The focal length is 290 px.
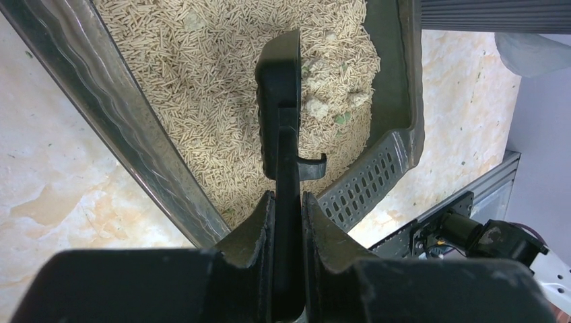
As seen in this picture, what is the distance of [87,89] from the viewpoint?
0.154 meters

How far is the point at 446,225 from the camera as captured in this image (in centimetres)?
55.3

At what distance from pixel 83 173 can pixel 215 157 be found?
0.101 metres

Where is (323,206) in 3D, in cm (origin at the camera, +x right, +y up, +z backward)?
(3.2, -4.3, -27.9)

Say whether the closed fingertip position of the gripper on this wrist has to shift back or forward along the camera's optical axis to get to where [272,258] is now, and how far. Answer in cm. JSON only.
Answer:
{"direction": "back", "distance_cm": 5.5}

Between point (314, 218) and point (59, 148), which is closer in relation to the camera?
point (314, 218)

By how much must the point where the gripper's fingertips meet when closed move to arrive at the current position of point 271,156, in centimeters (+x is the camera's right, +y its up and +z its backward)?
(-1.3, 2.3, -4.6)

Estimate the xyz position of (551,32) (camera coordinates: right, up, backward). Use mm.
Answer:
(209, 103, -231)

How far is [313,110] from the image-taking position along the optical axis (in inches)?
11.40

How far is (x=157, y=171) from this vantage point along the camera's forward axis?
7.32 inches

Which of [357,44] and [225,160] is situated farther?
[357,44]

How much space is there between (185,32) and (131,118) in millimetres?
103

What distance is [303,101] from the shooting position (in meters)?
0.284

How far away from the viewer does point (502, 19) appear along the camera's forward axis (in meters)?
0.248

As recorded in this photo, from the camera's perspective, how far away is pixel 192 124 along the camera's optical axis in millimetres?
233

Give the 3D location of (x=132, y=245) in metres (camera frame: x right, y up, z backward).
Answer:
(-0.143, -0.076, -0.262)

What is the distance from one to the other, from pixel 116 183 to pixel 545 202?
2.915 ft

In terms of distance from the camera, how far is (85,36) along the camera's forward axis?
0.117 meters

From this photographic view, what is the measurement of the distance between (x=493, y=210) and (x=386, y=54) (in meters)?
0.633

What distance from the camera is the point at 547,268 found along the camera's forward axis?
0.439 m

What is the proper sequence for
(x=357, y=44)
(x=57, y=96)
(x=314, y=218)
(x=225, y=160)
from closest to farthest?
(x=314, y=218) → (x=57, y=96) → (x=225, y=160) → (x=357, y=44)

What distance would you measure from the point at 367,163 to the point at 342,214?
58 mm

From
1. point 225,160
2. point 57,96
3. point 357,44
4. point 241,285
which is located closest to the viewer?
point 241,285

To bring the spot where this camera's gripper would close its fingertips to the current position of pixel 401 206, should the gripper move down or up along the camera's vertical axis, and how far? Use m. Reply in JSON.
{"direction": "down", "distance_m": 0.056}

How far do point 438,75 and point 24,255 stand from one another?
1.676 feet

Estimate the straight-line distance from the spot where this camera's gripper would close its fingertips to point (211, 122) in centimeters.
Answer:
12.3

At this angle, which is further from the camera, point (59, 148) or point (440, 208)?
point (440, 208)
